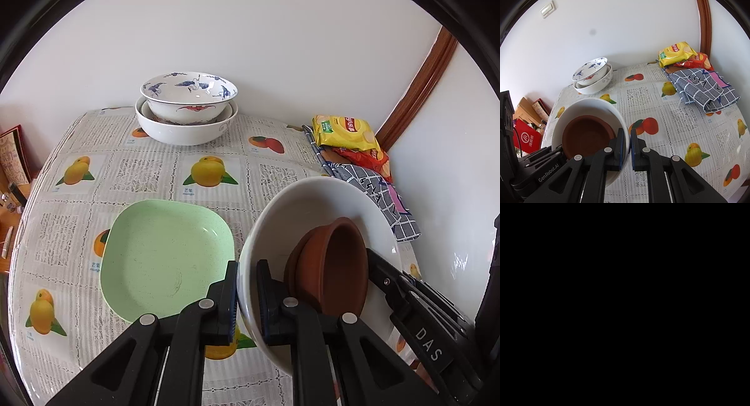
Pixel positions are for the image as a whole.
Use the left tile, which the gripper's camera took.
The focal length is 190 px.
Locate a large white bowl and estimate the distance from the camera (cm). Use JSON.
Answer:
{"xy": [316, 207], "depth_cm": 12.0}

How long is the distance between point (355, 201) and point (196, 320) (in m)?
0.123

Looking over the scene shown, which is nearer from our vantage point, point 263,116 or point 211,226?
point 211,226

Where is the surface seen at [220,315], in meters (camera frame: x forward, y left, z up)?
(0.072, 0.011, -0.040)

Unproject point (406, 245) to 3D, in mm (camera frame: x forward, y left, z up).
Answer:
(385, -434, -75)

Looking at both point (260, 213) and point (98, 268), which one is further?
point (260, 213)

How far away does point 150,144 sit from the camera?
1.000ft

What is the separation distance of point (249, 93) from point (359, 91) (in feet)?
1.138

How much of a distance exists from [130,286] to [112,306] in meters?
0.042

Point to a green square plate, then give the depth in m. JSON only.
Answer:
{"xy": [165, 256], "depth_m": 0.207}

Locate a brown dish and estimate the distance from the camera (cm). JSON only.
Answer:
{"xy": [334, 265], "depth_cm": 11.9}

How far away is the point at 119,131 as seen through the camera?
302 millimetres

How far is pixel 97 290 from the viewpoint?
16.7 cm

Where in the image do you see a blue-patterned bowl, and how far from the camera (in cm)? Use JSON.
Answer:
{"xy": [189, 97], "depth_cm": 34.5}

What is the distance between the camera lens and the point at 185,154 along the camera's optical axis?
0.314m

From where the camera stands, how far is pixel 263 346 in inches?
2.65

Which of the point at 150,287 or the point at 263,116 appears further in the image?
the point at 263,116

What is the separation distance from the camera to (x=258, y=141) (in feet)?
1.295

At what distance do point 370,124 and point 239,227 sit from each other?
0.635 m

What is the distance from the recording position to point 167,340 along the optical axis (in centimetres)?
6.1

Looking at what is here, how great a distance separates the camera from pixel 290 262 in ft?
0.324
